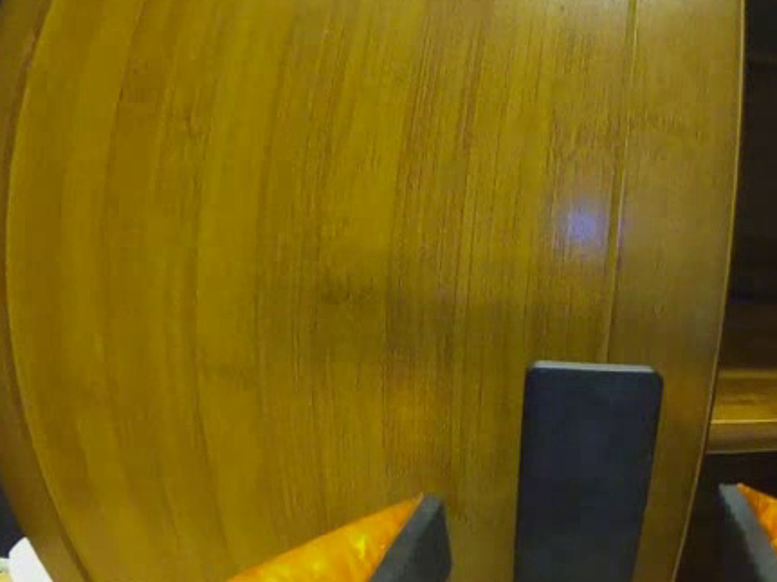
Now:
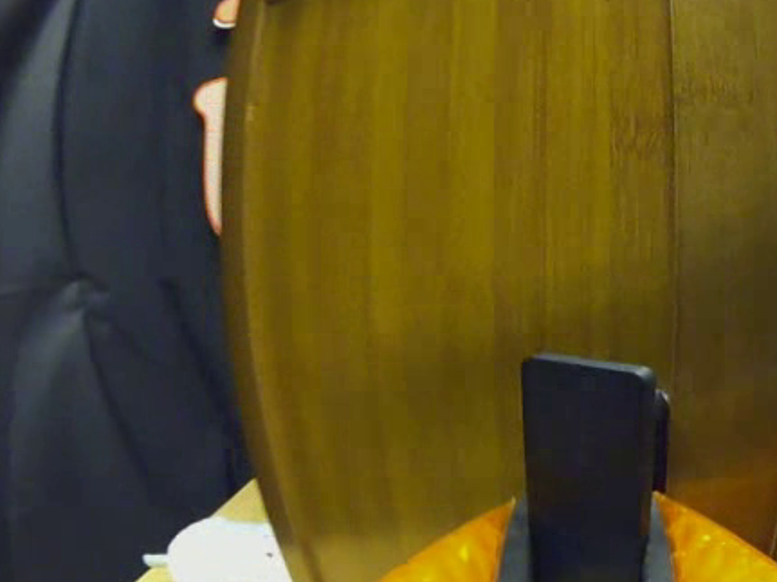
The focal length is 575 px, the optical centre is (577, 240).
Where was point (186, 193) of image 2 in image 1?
hidden
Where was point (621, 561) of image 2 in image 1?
on the gripper
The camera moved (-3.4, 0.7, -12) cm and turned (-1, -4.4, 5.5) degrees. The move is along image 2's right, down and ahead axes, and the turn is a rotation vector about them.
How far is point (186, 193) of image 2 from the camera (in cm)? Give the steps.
In image 1: hidden, so can't triangulate
Depth by eye ≈ 75.3 cm
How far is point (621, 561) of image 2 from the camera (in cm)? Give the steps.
In image 1: it moves with the camera, so can't triangulate
Depth by eye ≈ 10.5 cm
